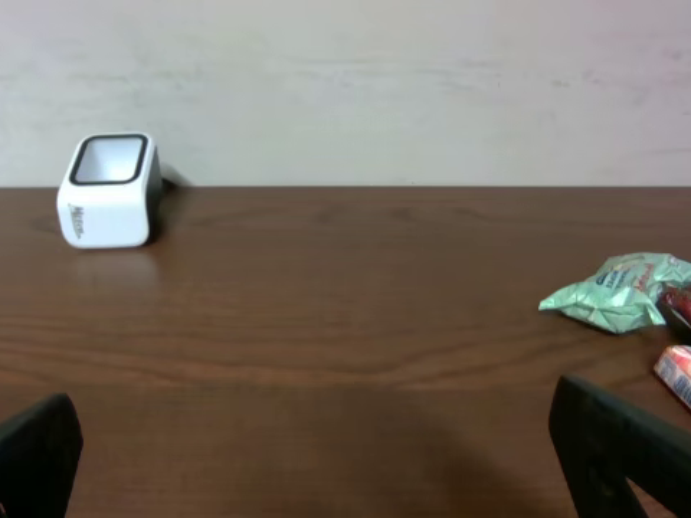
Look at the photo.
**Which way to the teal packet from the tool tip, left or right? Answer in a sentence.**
Pretty sure it's right.

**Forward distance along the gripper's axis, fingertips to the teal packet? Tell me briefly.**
About 23.1 cm, forward only.

